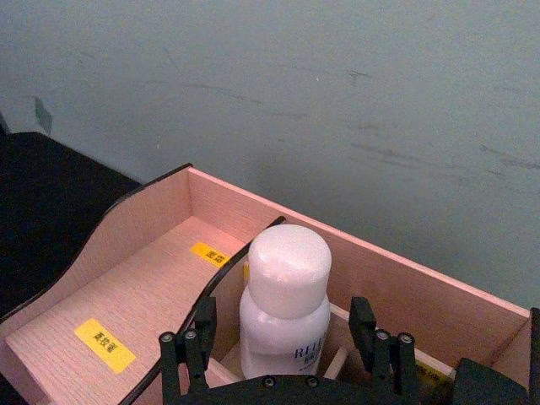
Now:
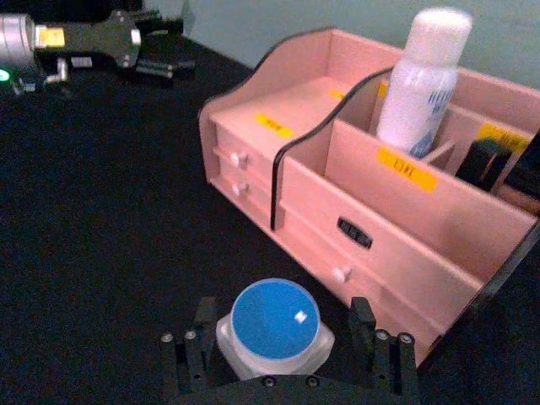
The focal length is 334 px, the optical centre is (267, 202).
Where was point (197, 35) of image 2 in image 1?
[59, 135]
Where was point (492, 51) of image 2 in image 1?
[373, 177]
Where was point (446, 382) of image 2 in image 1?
out of view
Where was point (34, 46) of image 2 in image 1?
out of view
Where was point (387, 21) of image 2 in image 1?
[257, 138]
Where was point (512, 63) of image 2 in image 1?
[396, 191]
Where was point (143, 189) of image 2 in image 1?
out of view
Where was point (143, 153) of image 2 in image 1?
out of view
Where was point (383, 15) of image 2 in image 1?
[251, 132]
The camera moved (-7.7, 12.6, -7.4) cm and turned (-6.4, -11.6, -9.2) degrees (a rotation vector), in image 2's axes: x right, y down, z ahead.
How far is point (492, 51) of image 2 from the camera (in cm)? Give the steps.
Same point in image 1: (373, 177)
Lens distortion: small
With the camera's turn undone = (373, 177) rotated by (6.4, 11.6, 9.2) degrees = (462, 160)
Parallax in y = 160 − 51 = 109 px
Pixels from centre = 160 − 202 = -42 px
Depth = (focal length × move down − pixels from centre × move ahead) ÷ parallax = (334 × 12.6 − (-42) × (-7.4)) ÷ 109 = (4208.4 − 310.8) ÷ 109 = 3897.6 ÷ 109 = 35.8 cm
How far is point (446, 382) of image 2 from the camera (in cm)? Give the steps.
Same point in image 1: out of view, so can't triangulate
Depth ≈ 22.8 cm
